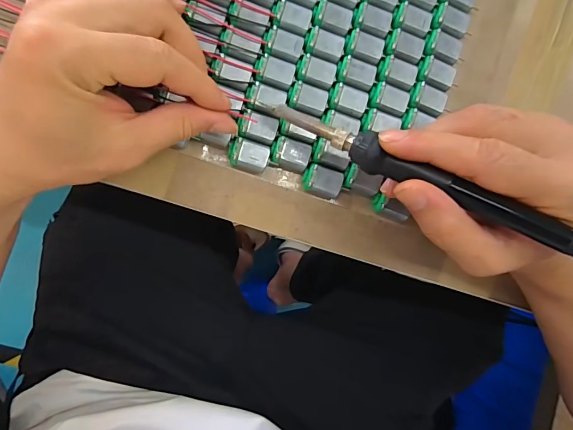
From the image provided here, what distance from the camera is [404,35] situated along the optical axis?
0.861 ft

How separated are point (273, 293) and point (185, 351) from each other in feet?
1.548

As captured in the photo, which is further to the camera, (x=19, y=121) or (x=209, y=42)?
(x=209, y=42)

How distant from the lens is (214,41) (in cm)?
24.1

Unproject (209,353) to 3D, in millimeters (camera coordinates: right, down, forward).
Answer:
(-79, 142, 382)

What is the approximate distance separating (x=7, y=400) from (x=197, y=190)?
1.030 ft

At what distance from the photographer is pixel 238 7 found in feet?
0.801

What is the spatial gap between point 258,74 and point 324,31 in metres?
0.055

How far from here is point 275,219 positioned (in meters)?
0.268

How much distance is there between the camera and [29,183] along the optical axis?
0.185 metres

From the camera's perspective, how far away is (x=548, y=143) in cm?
18.5

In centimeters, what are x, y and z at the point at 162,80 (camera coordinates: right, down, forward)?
(-6.0, -6.5, 18.0)

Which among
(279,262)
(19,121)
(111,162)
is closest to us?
(19,121)

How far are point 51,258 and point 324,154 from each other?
0.323 meters

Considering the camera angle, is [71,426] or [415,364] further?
[415,364]

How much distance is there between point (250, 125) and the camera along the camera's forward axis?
247 millimetres

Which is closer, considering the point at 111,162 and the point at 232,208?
the point at 111,162

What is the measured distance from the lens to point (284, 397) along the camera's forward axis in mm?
399

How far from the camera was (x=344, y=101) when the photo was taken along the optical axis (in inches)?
10.12

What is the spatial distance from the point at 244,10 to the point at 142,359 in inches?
12.69

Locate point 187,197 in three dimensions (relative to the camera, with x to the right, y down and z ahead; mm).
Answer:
(-69, -12, 257)

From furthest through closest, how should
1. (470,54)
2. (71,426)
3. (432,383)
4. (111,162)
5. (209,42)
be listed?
(432,383) → (71,426) → (470,54) → (209,42) → (111,162)

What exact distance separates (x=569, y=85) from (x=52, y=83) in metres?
0.352
